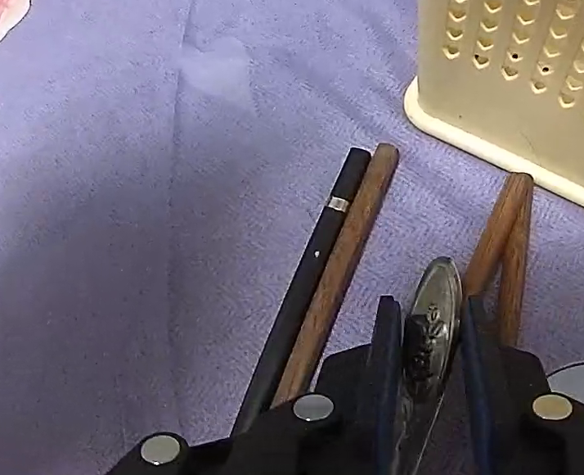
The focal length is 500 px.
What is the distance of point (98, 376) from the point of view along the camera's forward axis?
146mm

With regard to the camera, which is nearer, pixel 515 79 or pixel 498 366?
pixel 498 366

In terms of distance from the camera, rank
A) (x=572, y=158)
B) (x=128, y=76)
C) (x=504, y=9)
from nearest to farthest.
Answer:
(x=504, y=9) < (x=572, y=158) < (x=128, y=76)

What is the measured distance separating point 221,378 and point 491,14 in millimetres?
122

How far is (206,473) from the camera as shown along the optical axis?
0.245 feet

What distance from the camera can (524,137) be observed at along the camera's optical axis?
140mm

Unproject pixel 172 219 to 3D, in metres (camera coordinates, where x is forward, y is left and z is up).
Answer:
(0.164, 0.040, 0.005)

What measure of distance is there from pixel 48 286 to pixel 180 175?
0.202 feet

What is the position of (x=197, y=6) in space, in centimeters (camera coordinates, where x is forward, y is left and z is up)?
(20.8, 4.7, 10.0)

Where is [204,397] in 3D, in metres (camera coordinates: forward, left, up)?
(0.138, 0.027, -0.045)

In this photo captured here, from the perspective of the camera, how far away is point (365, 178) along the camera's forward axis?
154 mm

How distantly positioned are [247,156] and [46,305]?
8.8 centimetres

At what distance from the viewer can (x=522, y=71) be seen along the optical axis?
0.120m

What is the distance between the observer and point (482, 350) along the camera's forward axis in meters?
0.090

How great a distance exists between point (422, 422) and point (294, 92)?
0.121 m

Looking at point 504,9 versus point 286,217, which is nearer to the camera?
point 504,9

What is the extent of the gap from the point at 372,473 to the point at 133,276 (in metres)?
0.110

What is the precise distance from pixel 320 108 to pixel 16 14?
19.8 centimetres

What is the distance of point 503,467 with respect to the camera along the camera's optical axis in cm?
6.5

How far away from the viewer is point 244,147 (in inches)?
6.74

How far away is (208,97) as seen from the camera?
183 millimetres

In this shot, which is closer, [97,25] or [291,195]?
[291,195]

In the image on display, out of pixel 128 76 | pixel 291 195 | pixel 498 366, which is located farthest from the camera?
pixel 128 76
